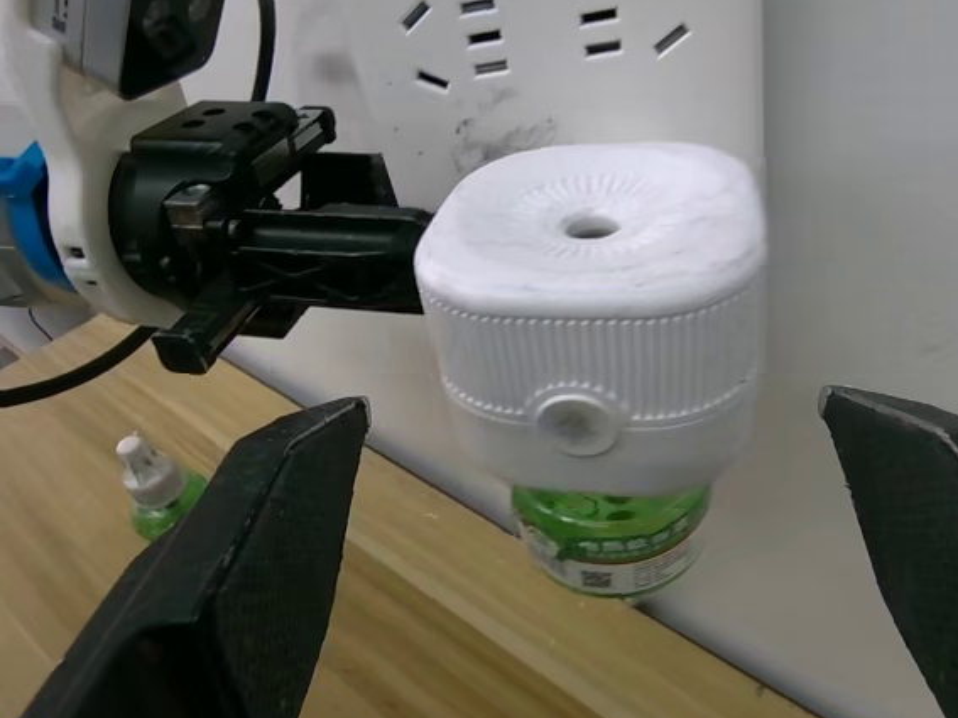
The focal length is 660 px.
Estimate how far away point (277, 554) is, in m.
0.070
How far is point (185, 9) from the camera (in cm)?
14.1
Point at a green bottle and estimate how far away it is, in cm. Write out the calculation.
Position in the image: (625, 548)
Edges: (524, 543), (700, 543)
Size in pixels = 700 - 524 = 176 px
Real size ~ 4.1 cm
Depth = focal length * real size / size in pixels = 660 * 4.1 / 176 = 15.4 cm
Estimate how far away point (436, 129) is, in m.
0.146
